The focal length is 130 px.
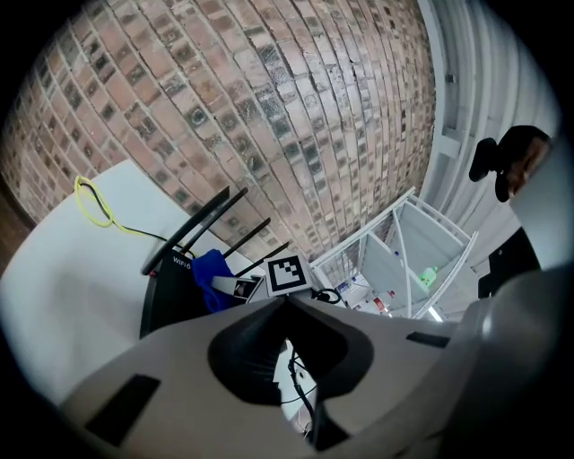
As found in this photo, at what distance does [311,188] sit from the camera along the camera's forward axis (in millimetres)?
545

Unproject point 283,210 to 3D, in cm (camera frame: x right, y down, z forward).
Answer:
(-1.0, -7.3, 55.8)

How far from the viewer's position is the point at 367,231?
34.05 inches

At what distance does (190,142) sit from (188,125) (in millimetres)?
46

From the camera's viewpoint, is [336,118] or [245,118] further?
[336,118]

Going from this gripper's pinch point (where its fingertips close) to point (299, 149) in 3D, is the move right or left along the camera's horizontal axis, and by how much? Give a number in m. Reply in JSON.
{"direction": "right", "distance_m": 0.035}

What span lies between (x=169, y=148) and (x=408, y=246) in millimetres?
1767

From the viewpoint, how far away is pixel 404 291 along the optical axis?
0.72m

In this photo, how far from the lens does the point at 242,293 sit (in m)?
0.21

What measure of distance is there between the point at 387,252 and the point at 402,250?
3.82 inches

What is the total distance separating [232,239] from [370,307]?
994 millimetres

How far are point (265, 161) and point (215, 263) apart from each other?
33.2 centimetres

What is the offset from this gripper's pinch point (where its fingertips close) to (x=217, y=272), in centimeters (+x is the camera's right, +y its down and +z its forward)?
(-15.3, 4.2, 14.9)

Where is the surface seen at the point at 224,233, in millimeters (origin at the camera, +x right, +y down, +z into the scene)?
(-245, 23, 510)

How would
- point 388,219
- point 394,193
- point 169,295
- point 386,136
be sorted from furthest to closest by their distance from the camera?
point 388,219 > point 394,193 > point 386,136 > point 169,295

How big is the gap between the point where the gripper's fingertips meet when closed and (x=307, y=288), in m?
0.09

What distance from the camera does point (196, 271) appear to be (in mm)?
241

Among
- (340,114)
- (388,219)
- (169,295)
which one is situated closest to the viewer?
(169,295)

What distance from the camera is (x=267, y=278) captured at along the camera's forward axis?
0.20 meters

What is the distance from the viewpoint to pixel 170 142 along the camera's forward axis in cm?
26.0

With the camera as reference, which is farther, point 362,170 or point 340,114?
point 362,170

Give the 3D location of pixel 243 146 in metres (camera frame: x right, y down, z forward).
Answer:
(-0.126, -0.239, 0.354)

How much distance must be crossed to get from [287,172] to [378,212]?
0.83m

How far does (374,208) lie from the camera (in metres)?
0.85

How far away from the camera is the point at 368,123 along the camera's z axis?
44.0cm

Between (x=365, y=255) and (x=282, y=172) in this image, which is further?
(x=365, y=255)

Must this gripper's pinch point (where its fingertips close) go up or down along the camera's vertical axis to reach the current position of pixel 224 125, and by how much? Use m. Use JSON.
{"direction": "up", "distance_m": 0.330}
